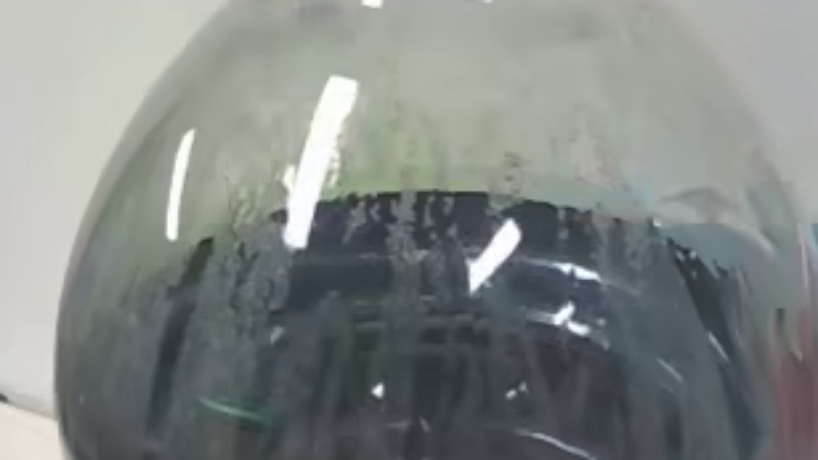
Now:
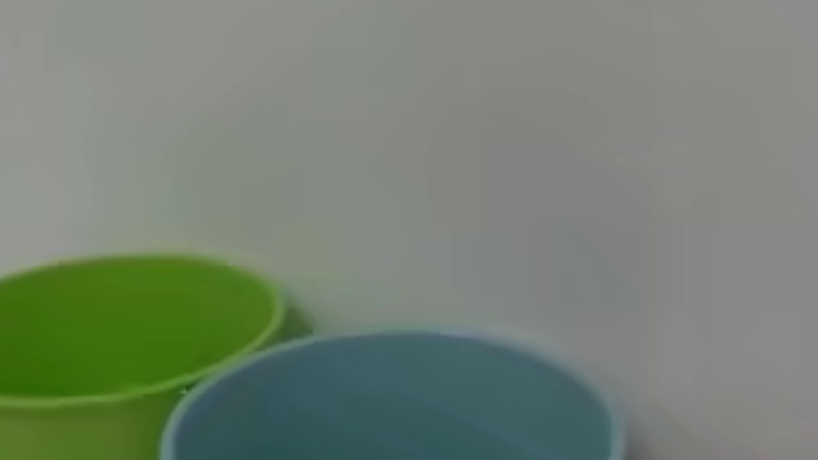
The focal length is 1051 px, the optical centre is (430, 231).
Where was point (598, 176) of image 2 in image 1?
out of view
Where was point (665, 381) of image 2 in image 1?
out of view
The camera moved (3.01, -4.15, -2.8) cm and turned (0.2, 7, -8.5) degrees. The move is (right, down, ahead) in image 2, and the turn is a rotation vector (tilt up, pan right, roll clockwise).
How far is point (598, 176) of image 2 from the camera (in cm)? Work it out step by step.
Same point in image 1: out of view, so can't triangulate
Depth by eye ≈ 39.8 cm
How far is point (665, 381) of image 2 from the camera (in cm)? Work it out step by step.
Same point in image 1: out of view, so can't triangulate
Depth by eye ≈ 40.6 cm
